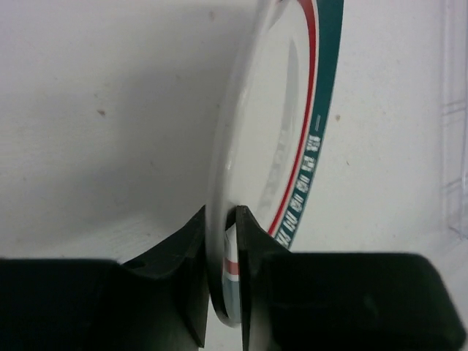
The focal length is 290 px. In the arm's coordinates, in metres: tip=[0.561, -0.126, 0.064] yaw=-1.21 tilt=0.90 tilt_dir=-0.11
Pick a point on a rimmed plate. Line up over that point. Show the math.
Rimmed plate: pixel (278, 145)
Where the gripper would land: (186, 194)
Gap right in the image ≈ 0.079 m
Gap up in the image ≈ 0.033 m
Image right, in the arm's axes = (cos(yaw), sin(yaw)) = (cos(-1.21), sin(-1.21)) = (0.353, -0.936)
Image up, in the arm's axes = (-sin(yaw), cos(yaw)) = (0.936, 0.353)
Move = gap right × image right + gap up × image up = 0.079 × (0.353, -0.936) + 0.033 × (0.936, 0.353) = (0.059, -0.062) m
Target = tip + move = (0.561, -0.126) + (0.059, -0.062) = (0.620, -0.188) m
Distance to move = √(0.059² + (-0.062)²) = 0.086 m
Lined up to begin with (within 0.02 m)? 0.086 ≥ 0.02, so no
